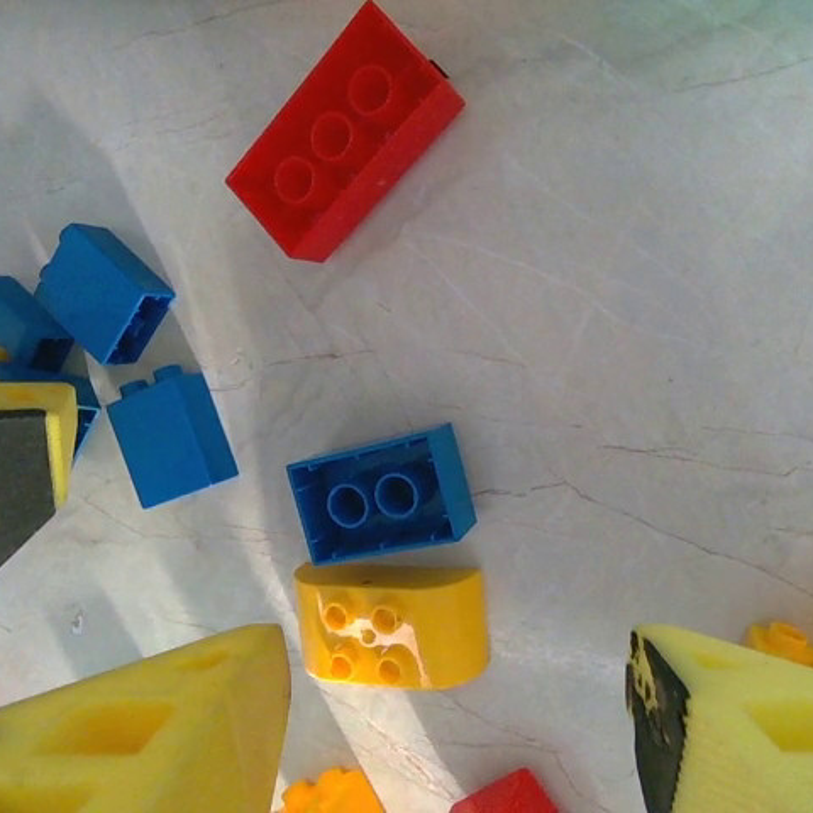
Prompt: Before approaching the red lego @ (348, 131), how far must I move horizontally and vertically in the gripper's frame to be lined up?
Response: 2.9 centimetres to the left, then 6.0 centimetres up

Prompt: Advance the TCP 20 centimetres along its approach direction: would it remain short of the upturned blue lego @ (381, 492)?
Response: no

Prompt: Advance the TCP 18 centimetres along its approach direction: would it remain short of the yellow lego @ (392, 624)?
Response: no

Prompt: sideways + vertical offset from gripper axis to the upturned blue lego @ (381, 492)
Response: 2.0 centimetres to the left, then 3.4 centimetres down

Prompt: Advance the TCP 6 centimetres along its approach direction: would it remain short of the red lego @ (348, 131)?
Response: yes

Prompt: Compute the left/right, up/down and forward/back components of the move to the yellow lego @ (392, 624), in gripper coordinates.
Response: 1.8 centimetres to the left, then 7.2 centimetres down, then 8.0 centimetres forward

